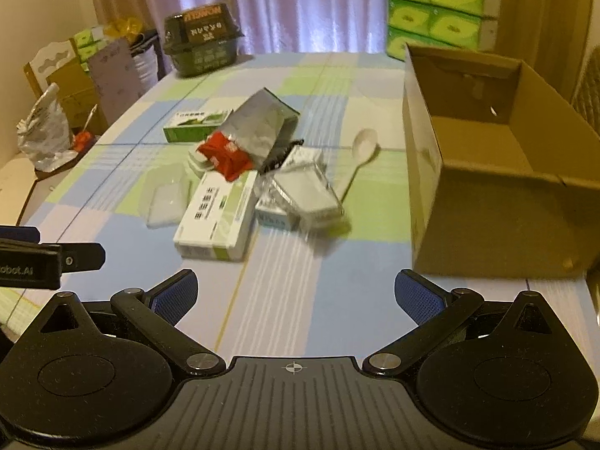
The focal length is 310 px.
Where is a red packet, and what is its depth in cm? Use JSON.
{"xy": [228, 157], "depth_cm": 37.0}
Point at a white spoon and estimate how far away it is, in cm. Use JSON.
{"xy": [364, 144], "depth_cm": 43.5}
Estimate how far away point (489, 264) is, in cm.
24.5
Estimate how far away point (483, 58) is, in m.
0.395
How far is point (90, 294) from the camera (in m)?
0.285
